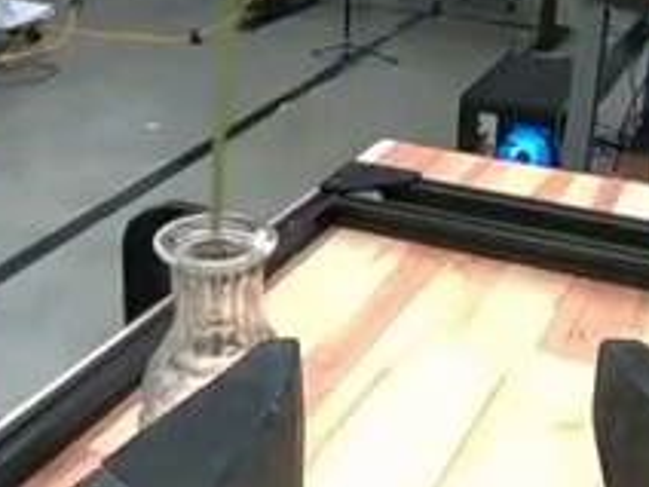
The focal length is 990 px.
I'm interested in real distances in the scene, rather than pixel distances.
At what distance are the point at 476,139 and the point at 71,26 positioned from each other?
293.1cm

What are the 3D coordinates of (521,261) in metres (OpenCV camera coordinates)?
(0.138, 0.012, 0.688)

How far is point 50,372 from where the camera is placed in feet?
6.953

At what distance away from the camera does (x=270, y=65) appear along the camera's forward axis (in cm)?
420.6

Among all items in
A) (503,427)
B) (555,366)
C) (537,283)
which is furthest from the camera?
(537,283)

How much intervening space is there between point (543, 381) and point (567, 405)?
0.084ft

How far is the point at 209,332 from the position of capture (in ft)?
1.358

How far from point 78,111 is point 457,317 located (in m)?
3.219

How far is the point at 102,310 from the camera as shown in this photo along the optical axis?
92.65 inches

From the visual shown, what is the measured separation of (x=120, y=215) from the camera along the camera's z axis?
284.1cm

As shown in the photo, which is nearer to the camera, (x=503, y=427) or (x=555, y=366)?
(x=503, y=427)

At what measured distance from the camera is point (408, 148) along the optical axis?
89.0cm

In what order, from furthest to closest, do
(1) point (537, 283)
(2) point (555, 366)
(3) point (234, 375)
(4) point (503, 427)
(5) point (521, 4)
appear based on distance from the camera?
(5) point (521, 4)
(1) point (537, 283)
(2) point (555, 366)
(4) point (503, 427)
(3) point (234, 375)

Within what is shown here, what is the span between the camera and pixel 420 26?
488.1 centimetres

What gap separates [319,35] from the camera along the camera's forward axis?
15.375 ft

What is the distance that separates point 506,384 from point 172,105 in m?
3.304

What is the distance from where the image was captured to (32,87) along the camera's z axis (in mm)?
3888

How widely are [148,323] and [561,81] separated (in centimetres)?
194.3

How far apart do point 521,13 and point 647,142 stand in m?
2.528

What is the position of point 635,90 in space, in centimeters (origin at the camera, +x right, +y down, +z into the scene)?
(90.7, -44.7, 284.7)

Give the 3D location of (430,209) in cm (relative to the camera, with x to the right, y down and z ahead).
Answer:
(7.9, -2.5, 73.4)

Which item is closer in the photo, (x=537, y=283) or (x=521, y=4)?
(x=537, y=283)
